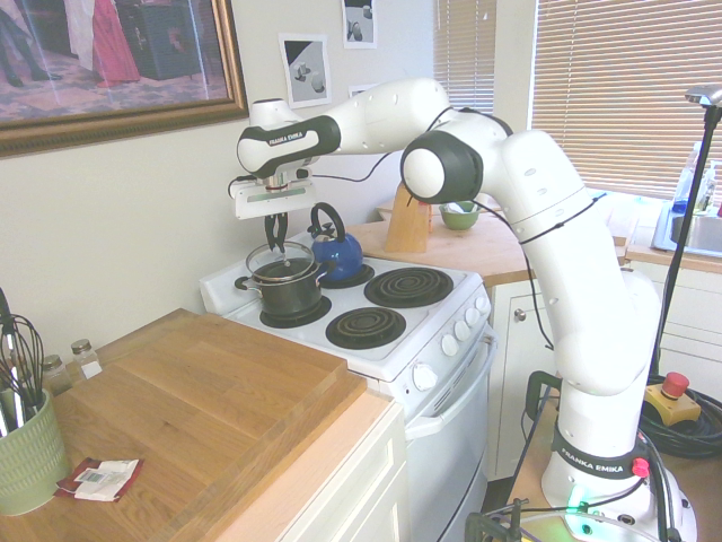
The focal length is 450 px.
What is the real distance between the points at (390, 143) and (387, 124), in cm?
3.5
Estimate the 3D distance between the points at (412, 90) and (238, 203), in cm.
49.9
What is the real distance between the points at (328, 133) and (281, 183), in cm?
29.2
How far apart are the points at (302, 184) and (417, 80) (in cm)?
44.5
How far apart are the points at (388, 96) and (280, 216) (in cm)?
47.2
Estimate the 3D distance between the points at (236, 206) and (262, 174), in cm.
17.2
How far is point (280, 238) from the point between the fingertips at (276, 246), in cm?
2.8
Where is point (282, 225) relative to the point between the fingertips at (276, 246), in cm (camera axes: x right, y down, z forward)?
1.9, -5.0, -3.1
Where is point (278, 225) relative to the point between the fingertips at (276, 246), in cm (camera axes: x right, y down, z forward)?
1.0, -5.0, -3.7
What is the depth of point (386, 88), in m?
0.703
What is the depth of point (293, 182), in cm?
103.6
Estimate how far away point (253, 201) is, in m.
1.019
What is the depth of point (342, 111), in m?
0.742
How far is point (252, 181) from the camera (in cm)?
101.2
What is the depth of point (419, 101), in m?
0.663
